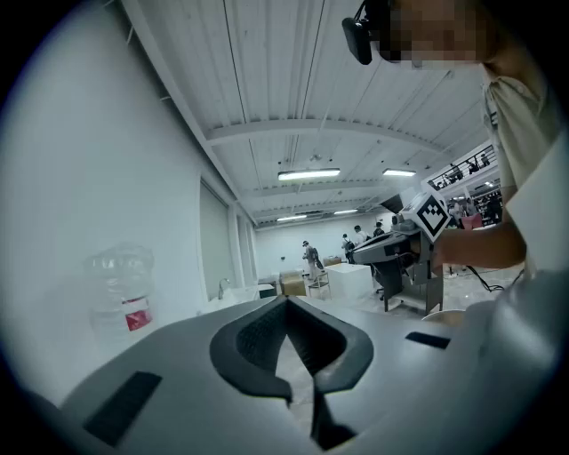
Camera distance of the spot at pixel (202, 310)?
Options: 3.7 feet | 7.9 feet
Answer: 3.7 feet
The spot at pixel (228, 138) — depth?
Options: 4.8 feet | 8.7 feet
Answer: 4.8 feet
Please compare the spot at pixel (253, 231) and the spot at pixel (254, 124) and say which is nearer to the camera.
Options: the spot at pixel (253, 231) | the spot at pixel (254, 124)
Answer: the spot at pixel (254, 124)
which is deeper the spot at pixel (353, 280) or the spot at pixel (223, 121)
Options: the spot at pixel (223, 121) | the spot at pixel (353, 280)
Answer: the spot at pixel (353, 280)
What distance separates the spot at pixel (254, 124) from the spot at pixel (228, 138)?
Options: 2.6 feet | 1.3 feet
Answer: 1.3 feet
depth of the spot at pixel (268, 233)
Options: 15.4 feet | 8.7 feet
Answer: 15.4 feet
